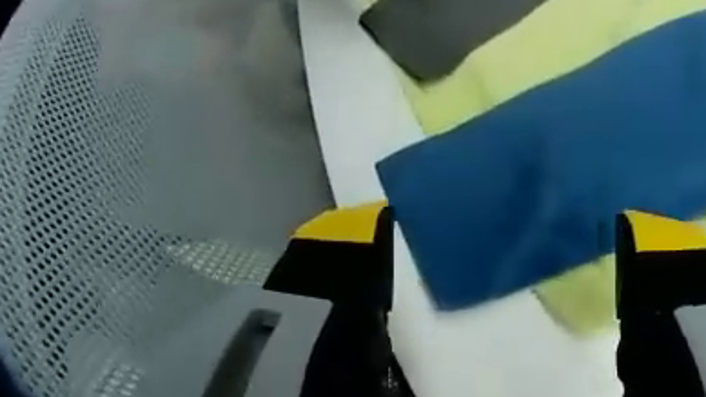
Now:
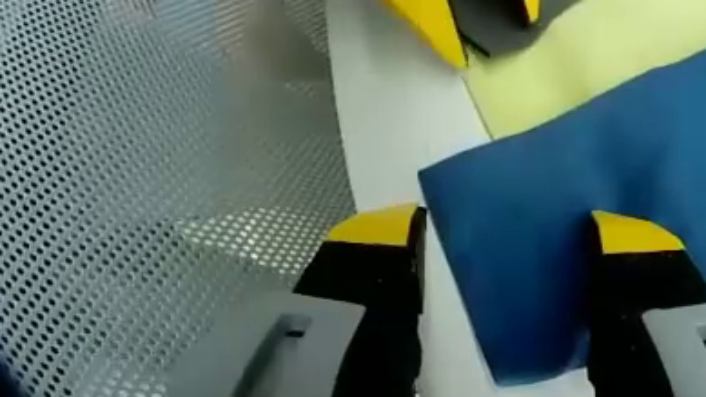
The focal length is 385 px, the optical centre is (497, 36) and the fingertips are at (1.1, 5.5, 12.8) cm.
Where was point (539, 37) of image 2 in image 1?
[460, 65]
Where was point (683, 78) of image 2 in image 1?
[570, 87]
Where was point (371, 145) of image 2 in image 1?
[339, 146]
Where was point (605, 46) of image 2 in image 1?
[512, 66]
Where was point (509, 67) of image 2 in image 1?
[438, 87]
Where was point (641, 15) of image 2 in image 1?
[541, 42]
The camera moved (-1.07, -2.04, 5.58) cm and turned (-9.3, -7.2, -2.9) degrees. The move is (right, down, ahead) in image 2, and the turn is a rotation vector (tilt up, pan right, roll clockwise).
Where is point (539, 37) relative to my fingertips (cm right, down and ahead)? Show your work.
In image 1: (460, 65)
Lens distortion: small
Without the rotation = (460, 65) rotated by (9.3, 7.2, 2.9) degrees = (509, 2)
Parallax in y = 2 - 37 = -35 px
Pixels from centre = 2 - 36 = -34 px
Depth = (focal length · move down - pixels from centre · move ahead) / parallax = (385 · (-2.04) - (-34) · 5.58) / (-35) = (-785.4 - (-189.72)) / (-35) = -595.68 / (-35) = 17.0 cm
Right of the camera = (x - centre x) · depth / focal length = (539 - 497) · 17.0 / 385 = 1.9 cm
Down from the camera = (y - centre y) · depth / focal length = (37 - 36) · 17.0 / 385 = 0.0 cm
Offset = (right, down, depth) - fingertips = (1.9, 0.0, 17.0) - (1.1, 5.5, 12.8) = (0.8, -5.5, 4.2) cm
Between the fingers? no
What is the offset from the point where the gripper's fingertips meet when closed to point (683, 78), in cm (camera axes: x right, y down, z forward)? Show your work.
In image 1: (570, 87)
Lens distortion: too large to triangulate
Depth ≈ 13.8 cm
Right of the camera ≈ 7.3 cm
Down from the camera ≈ 1.7 cm
Offset = (right, down, depth) - fingertips = (7.3, 1.7, 13.8) - (1.1, 5.5, 12.8) = (6.2, -3.8, 1.0) cm
Between the fingers? no
